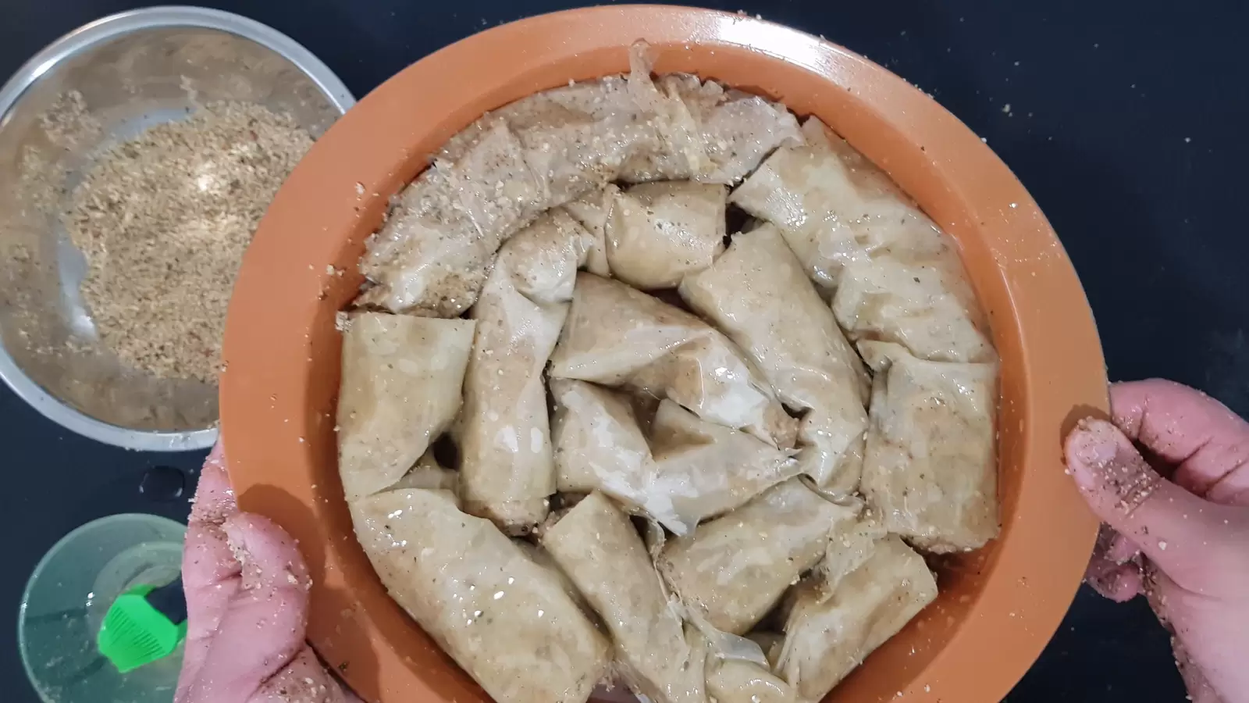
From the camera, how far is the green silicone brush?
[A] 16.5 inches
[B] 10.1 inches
A
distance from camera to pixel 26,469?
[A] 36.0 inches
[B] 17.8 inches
B
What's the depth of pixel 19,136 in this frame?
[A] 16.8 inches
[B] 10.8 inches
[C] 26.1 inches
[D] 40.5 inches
A
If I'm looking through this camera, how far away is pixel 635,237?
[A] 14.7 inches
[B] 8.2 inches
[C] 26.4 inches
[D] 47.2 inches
A
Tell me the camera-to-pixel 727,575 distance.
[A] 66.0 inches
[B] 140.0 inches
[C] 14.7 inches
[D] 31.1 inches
C
